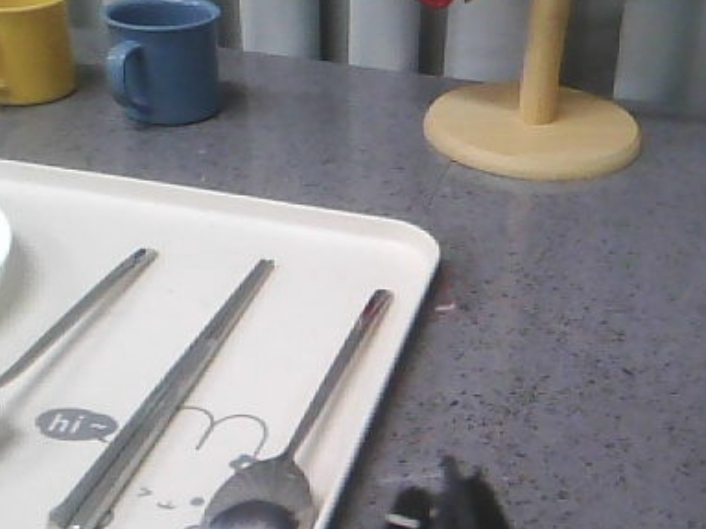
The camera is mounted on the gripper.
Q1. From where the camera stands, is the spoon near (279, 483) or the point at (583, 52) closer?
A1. The spoon near (279, 483) is in front.

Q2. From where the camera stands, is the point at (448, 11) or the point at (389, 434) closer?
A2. The point at (389, 434) is in front.

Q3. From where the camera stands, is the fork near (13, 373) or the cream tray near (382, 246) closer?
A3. The fork is in front.

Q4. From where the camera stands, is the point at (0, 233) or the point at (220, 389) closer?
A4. The point at (220, 389) is in front.

